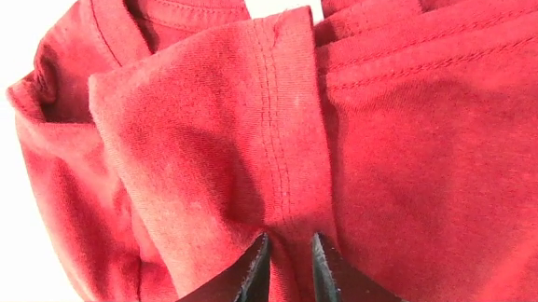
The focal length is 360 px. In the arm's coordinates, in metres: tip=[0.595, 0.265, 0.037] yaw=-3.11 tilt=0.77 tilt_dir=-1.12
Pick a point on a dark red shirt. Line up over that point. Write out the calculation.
Dark red shirt: at (448, 159)
Going straight down, the gripper lands at: (291, 244)
Offset right in the picture ~ 0.057 m
Offset up in the picture ~ 0.035 m
Picture right, in the arm's axes = (cos(yaw), sin(yaw)) = (cos(-3.11), sin(-3.11)) = (-1.000, -0.032)
Picture up, in the arm's axes = (-sin(yaw), cos(yaw)) = (0.032, -1.000)
Move = offset right * picture right + offset up * picture up = 0.057 * (-1.000, -0.032) + 0.035 * (0.032, -1.000) = (-0.056, -0.037) m
Goal = tip + move = (0.595, 0.265) + (-0.056, -0.037) = (0.539, 0.228) m
Length of the move = sqrt((-0.056)**2 + (-0.037)**2) = 0.067 m
Lined up already (within 0.02 m)? 0.067 >= 0.02, so no
